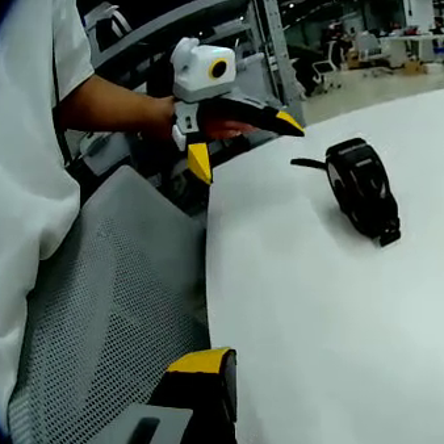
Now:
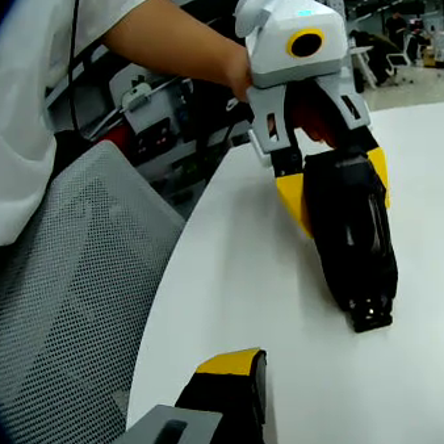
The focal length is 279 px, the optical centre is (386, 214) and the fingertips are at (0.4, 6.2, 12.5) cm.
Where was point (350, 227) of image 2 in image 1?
[360, 184]
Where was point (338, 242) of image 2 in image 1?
[356, 195]
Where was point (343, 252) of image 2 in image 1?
[360, 202]
